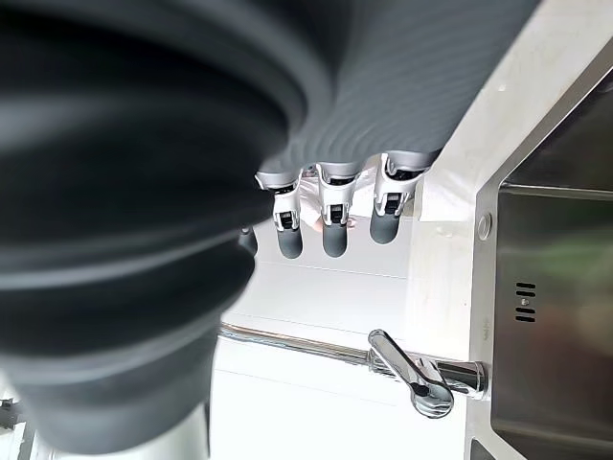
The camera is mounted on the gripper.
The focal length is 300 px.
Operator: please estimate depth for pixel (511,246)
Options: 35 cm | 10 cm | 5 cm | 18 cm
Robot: 35 cm
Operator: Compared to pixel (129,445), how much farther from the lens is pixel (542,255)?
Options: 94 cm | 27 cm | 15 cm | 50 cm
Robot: 27 cm
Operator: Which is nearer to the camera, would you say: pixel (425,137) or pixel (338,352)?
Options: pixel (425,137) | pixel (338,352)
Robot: pixel (425,137)
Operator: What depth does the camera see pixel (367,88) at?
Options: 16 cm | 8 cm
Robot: 8 cm
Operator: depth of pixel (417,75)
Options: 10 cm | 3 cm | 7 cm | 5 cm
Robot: 7 cm
